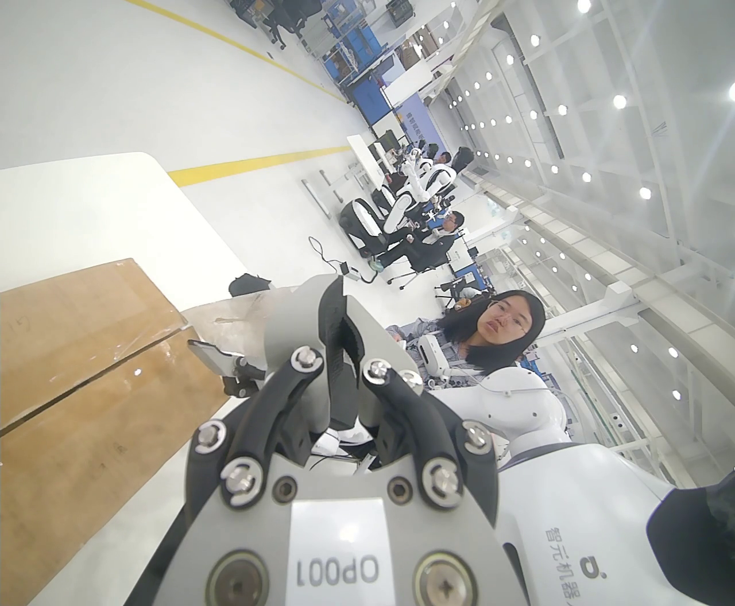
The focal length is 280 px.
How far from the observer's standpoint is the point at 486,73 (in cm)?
626.8

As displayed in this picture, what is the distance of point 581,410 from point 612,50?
5.814m

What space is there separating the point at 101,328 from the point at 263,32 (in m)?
5.534

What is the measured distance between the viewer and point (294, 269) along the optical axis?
2.076 metres

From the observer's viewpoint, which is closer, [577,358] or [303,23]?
[303,23]

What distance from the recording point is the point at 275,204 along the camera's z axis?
2.229 m

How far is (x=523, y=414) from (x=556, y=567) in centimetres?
23.0

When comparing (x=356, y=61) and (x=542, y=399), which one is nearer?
(x=542, y=399)

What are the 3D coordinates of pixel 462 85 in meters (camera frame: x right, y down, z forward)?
(2.811, -5.271, 6.531)

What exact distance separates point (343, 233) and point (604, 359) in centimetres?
567.8

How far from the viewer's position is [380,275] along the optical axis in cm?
361.7

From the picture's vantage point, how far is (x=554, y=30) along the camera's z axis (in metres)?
4.129

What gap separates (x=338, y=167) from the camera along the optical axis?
402.2cm

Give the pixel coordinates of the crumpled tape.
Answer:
[231, 313]

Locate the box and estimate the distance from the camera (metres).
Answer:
(74, 356), 0.259 metres

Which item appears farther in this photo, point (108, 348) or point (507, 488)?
point (507, 488)

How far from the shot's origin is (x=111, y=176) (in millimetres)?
549

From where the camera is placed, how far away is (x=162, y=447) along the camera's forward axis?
0.296 m

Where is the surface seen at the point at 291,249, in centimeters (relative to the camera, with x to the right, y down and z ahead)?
(-45.0, -38.3, 214.7)
